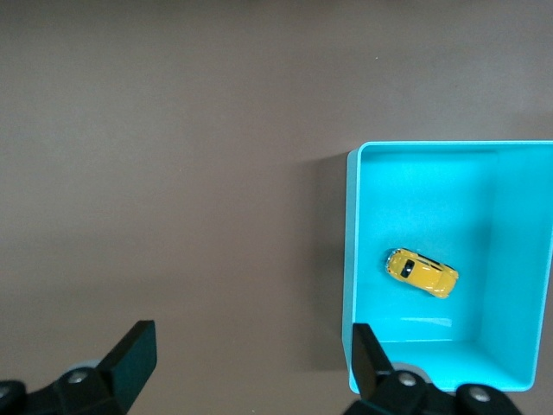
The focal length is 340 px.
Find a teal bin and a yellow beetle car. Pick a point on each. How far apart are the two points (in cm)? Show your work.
Teal bin: pixel (465, 203), depth ≈ 49.2 cm
Yellow beetle car: pixel (409, 267), depth ≈ 47.8 cm
Offset in the image plane ≈ 12.7 cm
Depth offset = 49.2 - 47.8 = 1.4 cm
Total distance = √(offset in the image plane² + depth offset²) = √(12.7² + 1.4²) = 12.8 cm
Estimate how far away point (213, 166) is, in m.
0.48
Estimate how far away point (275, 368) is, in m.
0.53
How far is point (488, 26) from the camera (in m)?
0.46
